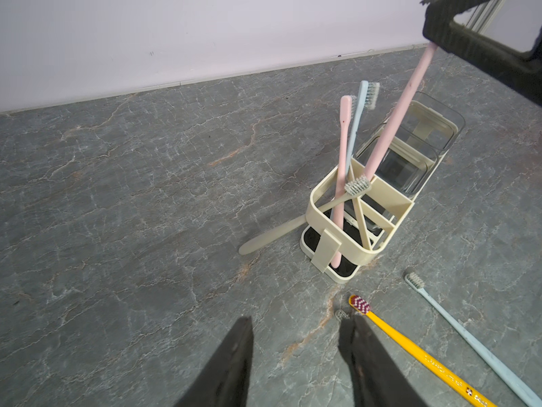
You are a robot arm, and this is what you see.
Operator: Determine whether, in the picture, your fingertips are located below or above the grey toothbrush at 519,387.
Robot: The fingertips appear above the grey toothbrush at 519,387 in the picture.
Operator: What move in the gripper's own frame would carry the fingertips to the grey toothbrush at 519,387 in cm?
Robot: To get to the grey toothbrush at 519,387: 24.2cm to the right, 19.2cm down and 7.2cm forward.
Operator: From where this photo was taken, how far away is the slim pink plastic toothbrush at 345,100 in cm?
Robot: 20.2cm or so.
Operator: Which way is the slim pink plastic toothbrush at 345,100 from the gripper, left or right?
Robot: Right, no doubt.
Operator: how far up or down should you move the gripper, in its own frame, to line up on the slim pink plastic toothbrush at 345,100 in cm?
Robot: Roughly 7.0cm up.
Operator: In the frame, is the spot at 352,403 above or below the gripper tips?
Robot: In the frame, the spot at 352,403 is below the gripper tips.
